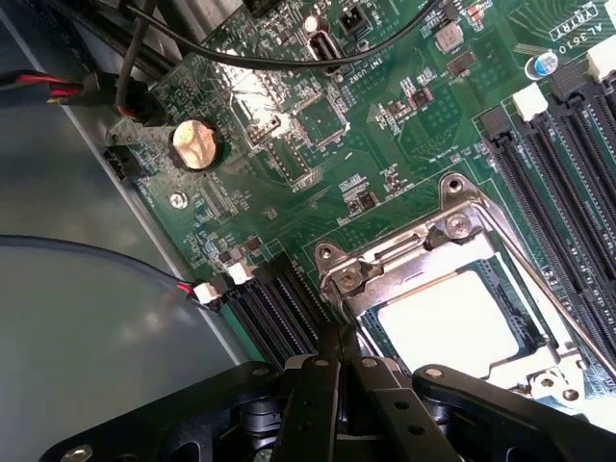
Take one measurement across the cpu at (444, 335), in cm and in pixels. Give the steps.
Actual size ≈ 4.2 cm
Edge pixels: (401, 357), (499, 308)
Size in the image = √((499 - 401)² + (357 - 308)²) = 110 px
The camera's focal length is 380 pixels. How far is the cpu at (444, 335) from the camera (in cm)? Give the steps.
Distance from the camera = focal length · actual size / size in the image = 380 · 4.2 / 110 = 14.5 cm
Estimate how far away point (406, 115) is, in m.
0.135
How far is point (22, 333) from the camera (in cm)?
11.2
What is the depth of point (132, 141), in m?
0.170
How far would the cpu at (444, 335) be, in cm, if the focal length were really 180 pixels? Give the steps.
Distance from the camera = focal length · actual size / size in the image = 180 · 4.2 / 110 = 6.9 cm
